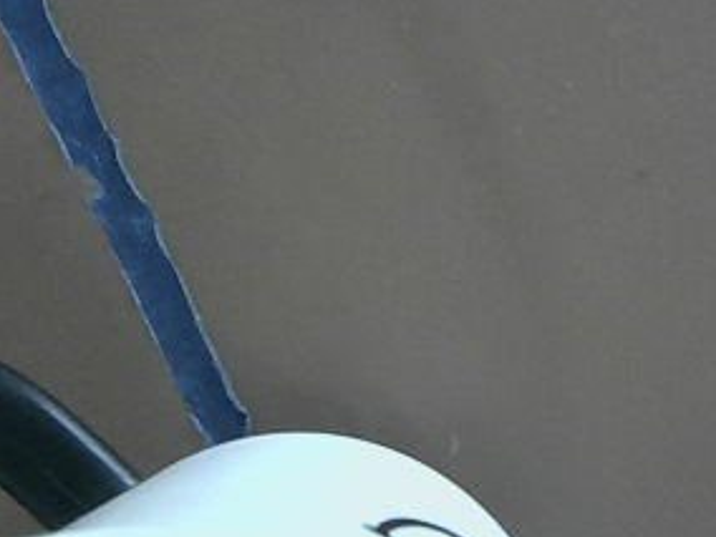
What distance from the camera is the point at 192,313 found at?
0.223m

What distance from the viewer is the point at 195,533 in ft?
0.466

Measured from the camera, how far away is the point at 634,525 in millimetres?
212

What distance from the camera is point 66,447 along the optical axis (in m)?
0.201

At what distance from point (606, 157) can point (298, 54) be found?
6.0 centimetres

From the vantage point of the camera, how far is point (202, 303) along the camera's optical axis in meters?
0.223

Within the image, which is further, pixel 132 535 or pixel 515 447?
pixel 515 447

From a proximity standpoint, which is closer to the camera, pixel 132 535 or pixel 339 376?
pixel 132 535

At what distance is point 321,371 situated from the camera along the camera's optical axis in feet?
0.720

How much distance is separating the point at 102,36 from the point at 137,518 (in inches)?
4.09

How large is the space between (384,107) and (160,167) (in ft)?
0.142

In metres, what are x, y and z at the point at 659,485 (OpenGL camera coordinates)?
(0.054, -0.039, -0.211)

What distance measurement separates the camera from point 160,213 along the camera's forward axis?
22.3 centimetres

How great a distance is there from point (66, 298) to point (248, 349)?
0.035m

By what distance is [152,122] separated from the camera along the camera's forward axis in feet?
0.731

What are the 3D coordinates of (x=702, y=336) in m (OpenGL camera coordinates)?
(0.062, -0.013, -0.209)

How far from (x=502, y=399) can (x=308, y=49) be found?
7.4 centimetres

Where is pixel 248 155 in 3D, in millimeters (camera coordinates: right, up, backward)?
(-20, 21, -220)

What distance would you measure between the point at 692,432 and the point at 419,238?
0.199 feet

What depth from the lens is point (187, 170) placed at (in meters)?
0.222
